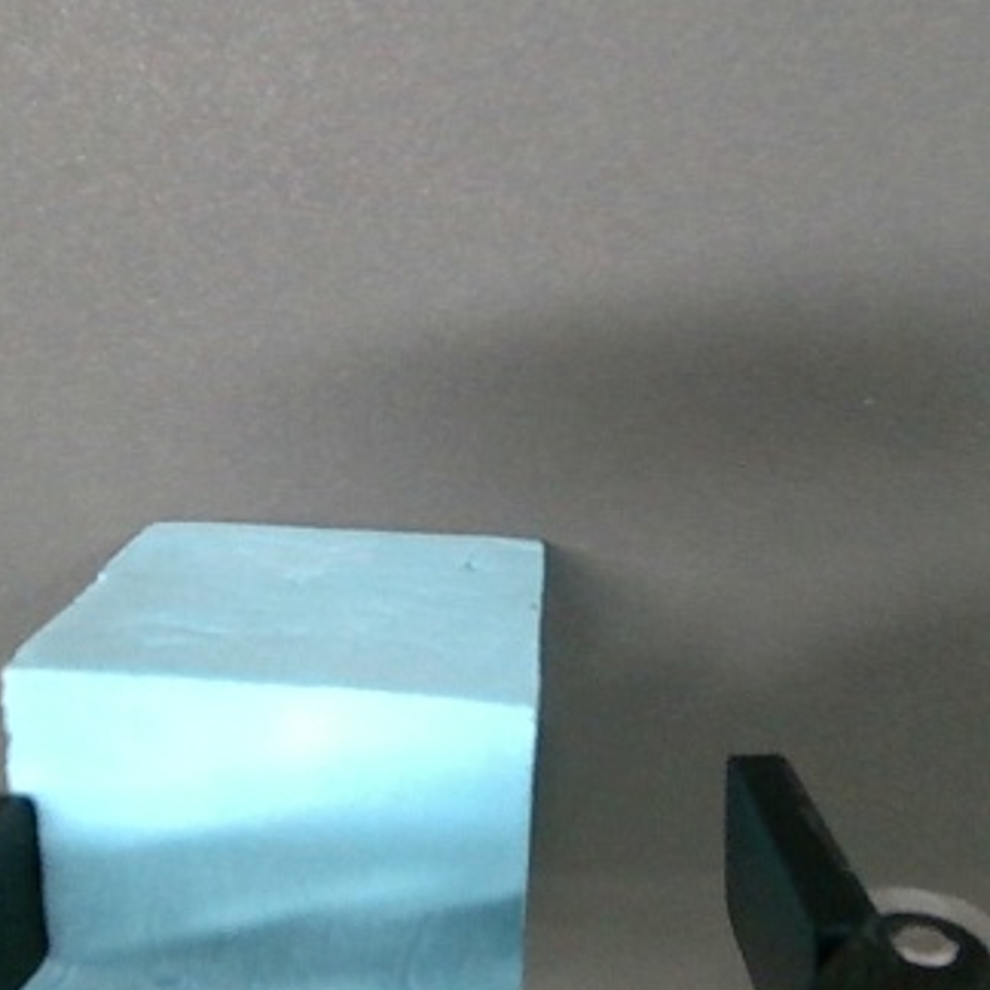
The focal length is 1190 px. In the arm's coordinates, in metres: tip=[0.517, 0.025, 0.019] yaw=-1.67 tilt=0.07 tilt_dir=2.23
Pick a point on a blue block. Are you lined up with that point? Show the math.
Blue block: pixel (285, 817)
Going straight down, the gripper lands at: (387, 836)
Offset right in the picture ≈ -0.007 m
Offset up in the picture ≈ 0.019 m
Picture right, in the arm's axes = (cos(yaw), sin(yaw)) = (cos(-1.67), sin(-1.67)) = (-0.099, -0.995)
Picture up, in the arm's axes = (-sin(yaw), cos(yaw)) = (0.995, -0.099)
Move = offset right × picture right + offset up × picture up = -0.007 × (-0.099, -0.995) + 0.019 × (0.995, -0.099) = (0.020, 0.005) m
Goal = tip + move = (0.517, 0.025) + (0.020, 0.005) = (0.537, 0.030) m
Length of the move = √(0.020² + 0.005²) = 0.021 m
Lined up (within 0.02 m)? 0.021 ≥ 0.02, so no
